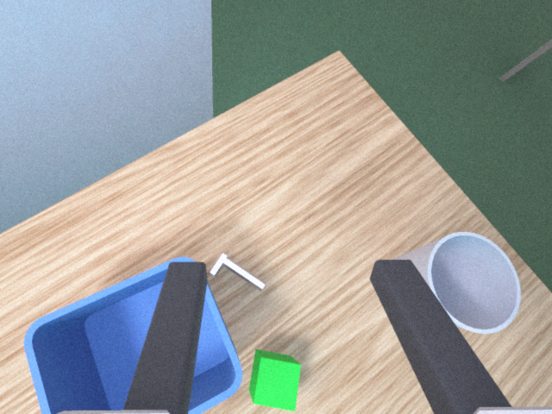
the cube ahead of fingertips along the gripper's axis = 0.046 metres
range to the hex key from gripper tips = 0.189 metres
tool tip to the cup along axis = 0.110 metres
measured depth of the bin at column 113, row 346 = 0.267 metres
the spot at column 534, row 373 vs the spot at column 114, row 374 closer to fingers = the spot at column 114, row 374
the cup L/R of the jaws = right
